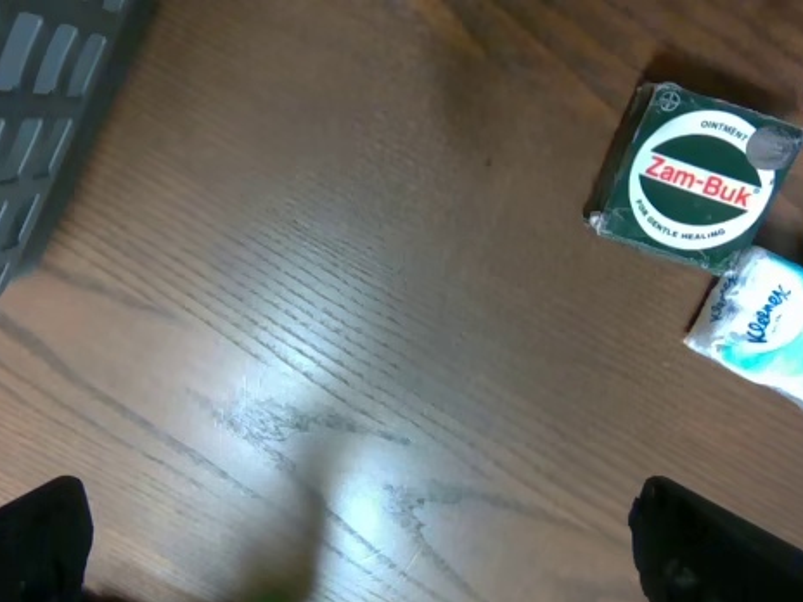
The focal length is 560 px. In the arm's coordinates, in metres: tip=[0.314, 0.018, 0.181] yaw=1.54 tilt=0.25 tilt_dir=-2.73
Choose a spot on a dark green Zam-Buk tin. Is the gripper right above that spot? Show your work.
Dark green Zam-Buk tin: pixel (694, 170)
Where the gripper would land: (395, 291)
Offset right in the image ≈ 0.122 m
Offset up in the image ≈ 0.059 m
Image right, in the arm's axes = (cos(yaw), sin(yaw)) = (cos(1.54), sin(1.54)) = (0.031, 1.000)
Image up, in the arm's axes = (-sin(yaw), cos(yaw)) = (-1.000, 0.031)
Move = offset right × image right + offset up × image up = 0.122 × (0.031, 1.000) + 0.059 × (-1.000, 0.031) = (-0.055, 0.124) m
Target = tip + move = (0.314, 0.018) + (-0.055, 0.124) = (0.259, 0.142) m
Length of the move = √((-0.055)² + 0.124²) = 0.136 m
Lined up (within 0.02 m)? 0.136 ≥ 0.02, so no
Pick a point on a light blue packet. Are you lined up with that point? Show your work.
Light blue packet: pixel (798, 331)
Where the gripper would land: (395, 291)
Offset right in the image ≈ 0.170 m
Offset up in the image ≈ -0.006 m
Image right, in the arm's axes = (cos(yaw), sin(yaw)) = (cos(1.54), sin(1.54)) = (0.031, 1.000)
Image up, in the arm's axes = (-sin(yaw), cos(yaw)) = (-1.000, 0.031)
Move = offset right × image right + offset up × image up = 0.170 × (0.031, 1.000) + (-0.006) × (-1.000, 0.031) = (0.011, 0.170) m
Target = tip + move = (0.314, 0.018) + (0.011, 0.170) = (0.325, 0.188) m
Length of the move = √(0.011² + 0.170²) = 0.170 m
Lined up (within 0.02 m)? 0.170 ≥ 0.02, so no
